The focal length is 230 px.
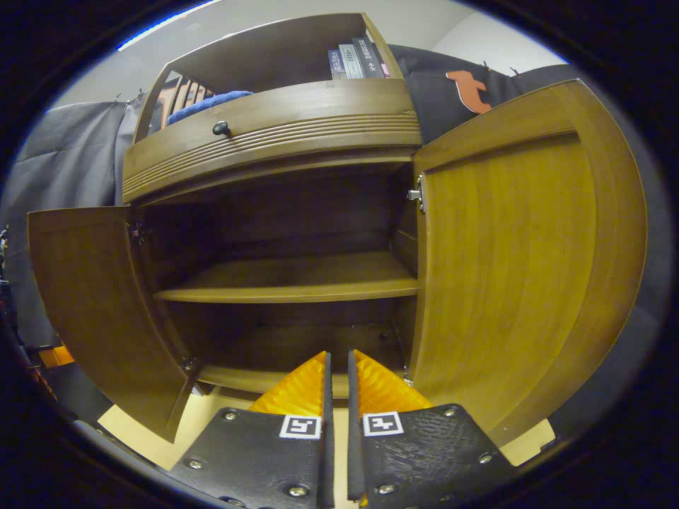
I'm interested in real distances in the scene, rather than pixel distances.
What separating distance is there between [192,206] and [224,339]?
45.0cm

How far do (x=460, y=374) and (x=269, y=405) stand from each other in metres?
0.218

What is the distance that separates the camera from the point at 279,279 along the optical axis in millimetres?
417

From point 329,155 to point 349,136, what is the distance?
0.041 m

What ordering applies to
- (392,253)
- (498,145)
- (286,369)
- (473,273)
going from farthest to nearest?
1. (392,253)
2. (286,369)
3. (473,273)
4. (498,145)

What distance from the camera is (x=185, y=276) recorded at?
0.460 m

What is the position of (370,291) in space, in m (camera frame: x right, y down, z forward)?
(0.046, 0.061, 0.323)

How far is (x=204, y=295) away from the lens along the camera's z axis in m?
0.343

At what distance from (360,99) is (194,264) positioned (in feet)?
1.832

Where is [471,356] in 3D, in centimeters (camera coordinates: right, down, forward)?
(13.3, 11.5, 17.7)

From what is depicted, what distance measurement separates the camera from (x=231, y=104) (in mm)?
257

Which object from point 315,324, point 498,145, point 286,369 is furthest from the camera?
point 315,324

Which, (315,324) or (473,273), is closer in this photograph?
(473,273)

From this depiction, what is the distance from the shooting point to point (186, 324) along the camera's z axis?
16.70 inches

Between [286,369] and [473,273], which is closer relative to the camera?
[473,273]

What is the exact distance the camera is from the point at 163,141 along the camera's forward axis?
0.263 meters

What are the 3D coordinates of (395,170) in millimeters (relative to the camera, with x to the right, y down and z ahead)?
(108, -185, 401)

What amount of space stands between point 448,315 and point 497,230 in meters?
0.144

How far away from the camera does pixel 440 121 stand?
0.645 m

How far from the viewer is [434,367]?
0.276 meters

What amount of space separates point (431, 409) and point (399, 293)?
267mm

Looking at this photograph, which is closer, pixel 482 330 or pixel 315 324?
pixel 482 330

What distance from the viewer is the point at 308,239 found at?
64.2cm
